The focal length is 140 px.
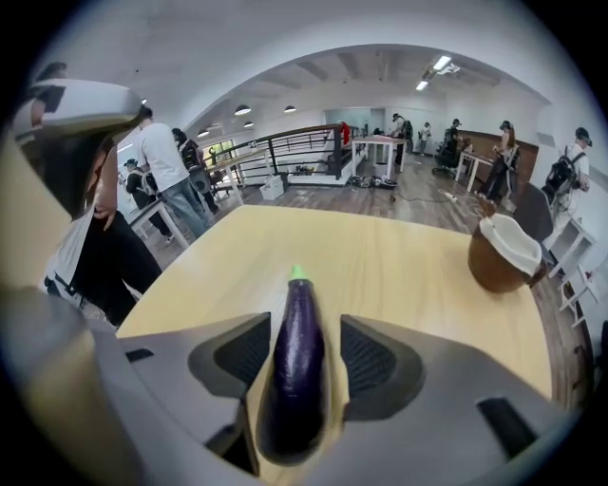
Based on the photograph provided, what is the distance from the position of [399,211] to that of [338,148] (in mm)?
1419

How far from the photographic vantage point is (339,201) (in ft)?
6.463

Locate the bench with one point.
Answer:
(398, 267)

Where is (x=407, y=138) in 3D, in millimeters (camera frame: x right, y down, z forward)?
(2854, -2999, 3010)

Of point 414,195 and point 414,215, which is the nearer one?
point 414,215

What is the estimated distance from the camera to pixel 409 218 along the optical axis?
1484mm

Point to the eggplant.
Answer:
(298, 370)

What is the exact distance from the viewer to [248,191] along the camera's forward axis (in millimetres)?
3098

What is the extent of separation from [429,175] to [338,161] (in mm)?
2632

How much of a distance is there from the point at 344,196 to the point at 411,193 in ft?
3.907

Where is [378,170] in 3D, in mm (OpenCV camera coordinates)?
(1462, -1487, 2535)

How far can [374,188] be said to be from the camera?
87.50 inches

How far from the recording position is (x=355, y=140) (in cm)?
223.4

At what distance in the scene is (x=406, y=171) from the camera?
3.009 m

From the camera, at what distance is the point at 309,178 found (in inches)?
108.45

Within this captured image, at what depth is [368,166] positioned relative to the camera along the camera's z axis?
3390 millimetres

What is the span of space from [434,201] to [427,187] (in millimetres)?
676
